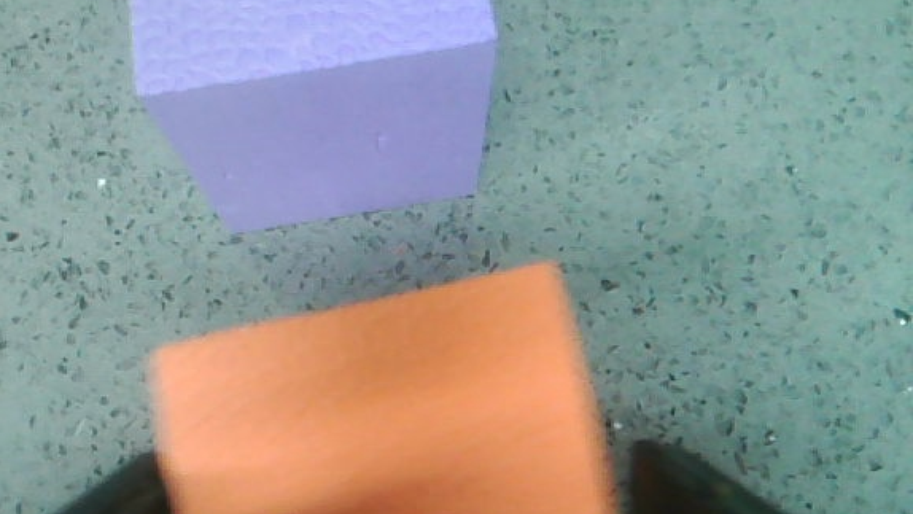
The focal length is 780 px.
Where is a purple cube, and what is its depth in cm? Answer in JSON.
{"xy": [310, 94], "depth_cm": 13.4}
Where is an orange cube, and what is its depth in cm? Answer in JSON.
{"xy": [388, 475], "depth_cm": 10.7}
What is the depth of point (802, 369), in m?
0.173
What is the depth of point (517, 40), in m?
0.197
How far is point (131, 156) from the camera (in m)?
0.194
